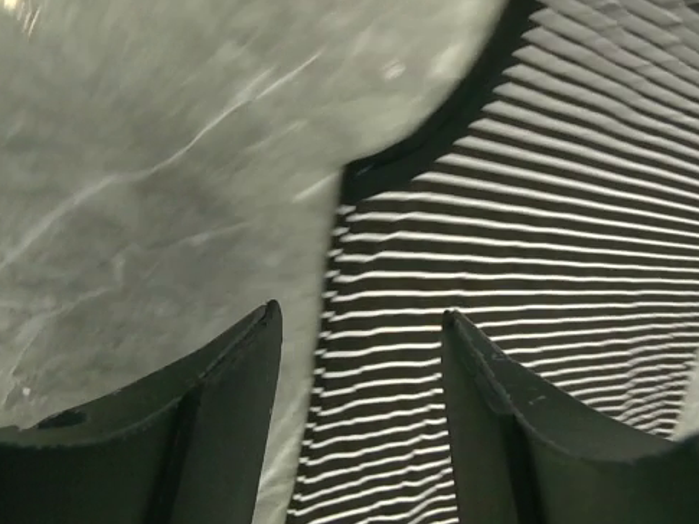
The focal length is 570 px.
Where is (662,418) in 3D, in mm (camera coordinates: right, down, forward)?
(279, 140, 487)

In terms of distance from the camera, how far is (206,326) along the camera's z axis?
223 millimetres

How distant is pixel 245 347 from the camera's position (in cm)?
11.4

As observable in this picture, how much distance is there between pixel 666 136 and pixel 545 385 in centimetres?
33.2

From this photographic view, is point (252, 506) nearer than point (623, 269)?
Yes

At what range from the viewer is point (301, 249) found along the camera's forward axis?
235 millimetres

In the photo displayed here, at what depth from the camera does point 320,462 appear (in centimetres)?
27.7

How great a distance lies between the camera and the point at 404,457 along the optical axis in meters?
0.31

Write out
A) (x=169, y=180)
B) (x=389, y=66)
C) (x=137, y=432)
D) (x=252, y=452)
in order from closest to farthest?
(x=137, y=432) < (x=252, y=452) < (x=169, y=180) < (x=389, y=66)

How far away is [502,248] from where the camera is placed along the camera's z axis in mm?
301

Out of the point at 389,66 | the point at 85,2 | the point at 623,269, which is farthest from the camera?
the point at 623,269

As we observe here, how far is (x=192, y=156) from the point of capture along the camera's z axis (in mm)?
199

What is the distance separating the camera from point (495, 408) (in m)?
0.08

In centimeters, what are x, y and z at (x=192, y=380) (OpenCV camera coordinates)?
(-2.6, 1.9, 9.4)

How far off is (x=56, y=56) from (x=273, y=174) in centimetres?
8.0

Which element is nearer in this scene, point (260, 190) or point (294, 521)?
point (260, 190)

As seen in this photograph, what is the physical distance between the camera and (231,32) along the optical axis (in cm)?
19.3

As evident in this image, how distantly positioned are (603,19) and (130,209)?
0.835 ft

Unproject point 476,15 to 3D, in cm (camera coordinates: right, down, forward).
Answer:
(5.6, -11.0, 24.5)

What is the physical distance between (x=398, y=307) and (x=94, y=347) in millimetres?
134

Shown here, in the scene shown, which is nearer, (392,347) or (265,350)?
(265,350)

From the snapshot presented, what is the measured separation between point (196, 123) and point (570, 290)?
0.25m

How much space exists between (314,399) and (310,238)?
0.258 ft
